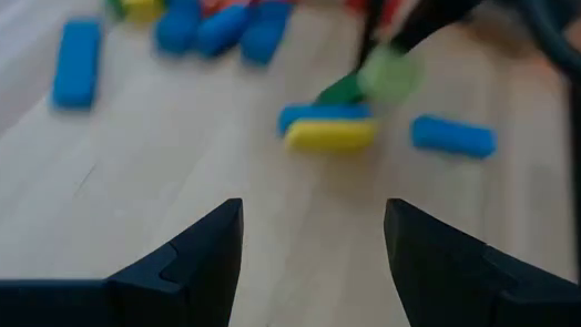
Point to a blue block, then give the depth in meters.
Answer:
[325, 112], 0.307 meters

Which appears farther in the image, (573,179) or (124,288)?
(573,179)

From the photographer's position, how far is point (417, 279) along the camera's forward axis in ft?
0.279

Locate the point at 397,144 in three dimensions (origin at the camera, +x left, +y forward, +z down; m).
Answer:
(-0.099, 0.340, -0.018)

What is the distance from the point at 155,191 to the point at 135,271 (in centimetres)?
21.8

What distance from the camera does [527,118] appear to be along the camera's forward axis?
15.66 inches

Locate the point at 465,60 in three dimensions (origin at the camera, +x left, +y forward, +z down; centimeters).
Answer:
(-20.1, 42.2, -12.0)

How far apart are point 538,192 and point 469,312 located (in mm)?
349

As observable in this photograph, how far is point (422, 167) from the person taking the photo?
33.3cm

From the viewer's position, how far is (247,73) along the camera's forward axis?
340 millimetres

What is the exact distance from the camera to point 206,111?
0.310 m

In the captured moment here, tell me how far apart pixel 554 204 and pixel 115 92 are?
0.413 metres

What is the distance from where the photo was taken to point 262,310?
0.803 feet

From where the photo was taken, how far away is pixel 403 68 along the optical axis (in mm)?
258

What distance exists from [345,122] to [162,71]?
17.1cm

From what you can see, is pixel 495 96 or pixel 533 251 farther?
pixel 495 96

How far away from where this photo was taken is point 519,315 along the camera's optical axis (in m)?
0.056

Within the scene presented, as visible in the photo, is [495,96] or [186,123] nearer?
[186,123]
